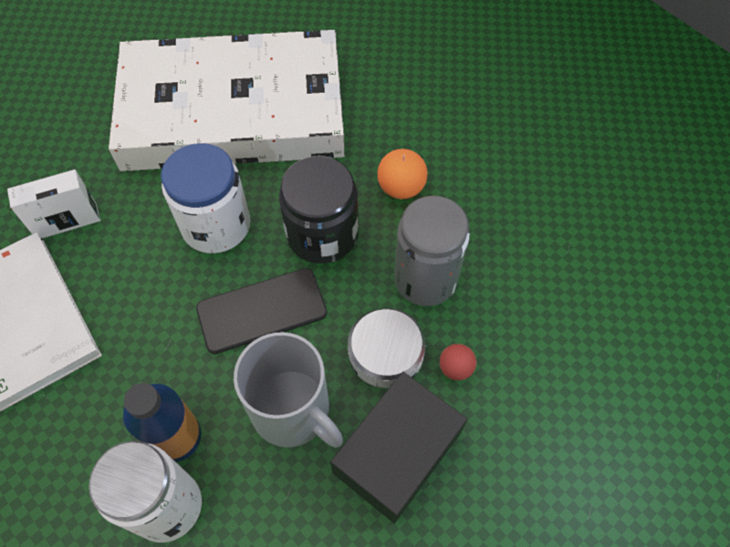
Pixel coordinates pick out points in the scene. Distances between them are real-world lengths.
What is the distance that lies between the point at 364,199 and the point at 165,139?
259 mm

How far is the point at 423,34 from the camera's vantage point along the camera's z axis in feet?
3.386

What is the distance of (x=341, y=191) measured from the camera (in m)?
0.779

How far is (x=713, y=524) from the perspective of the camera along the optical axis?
0.722 meters

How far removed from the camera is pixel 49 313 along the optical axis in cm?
80.7

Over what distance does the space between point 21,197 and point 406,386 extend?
19.19 inches

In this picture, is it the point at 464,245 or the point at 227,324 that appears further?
the point at 227,324

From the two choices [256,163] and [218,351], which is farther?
[256,163]

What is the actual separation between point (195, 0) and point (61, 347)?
569 millimetres

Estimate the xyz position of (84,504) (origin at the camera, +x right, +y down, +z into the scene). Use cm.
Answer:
(-28.8, 23.8, 73.0)

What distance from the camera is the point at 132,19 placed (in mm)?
1044

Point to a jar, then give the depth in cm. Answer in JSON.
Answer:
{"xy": [430, 250], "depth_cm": 71.9}

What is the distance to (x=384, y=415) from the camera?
2.344 ft

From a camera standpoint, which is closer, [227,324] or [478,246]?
[227,324]

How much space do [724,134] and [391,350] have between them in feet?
1.822

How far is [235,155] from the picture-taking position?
2.984 ft

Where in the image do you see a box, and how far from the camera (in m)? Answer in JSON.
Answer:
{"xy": [228, 98], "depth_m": 0.915}

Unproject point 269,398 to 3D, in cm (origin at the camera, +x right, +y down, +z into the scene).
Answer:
(-10.4, 13.7, 77.8)

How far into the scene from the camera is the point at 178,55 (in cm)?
94.9
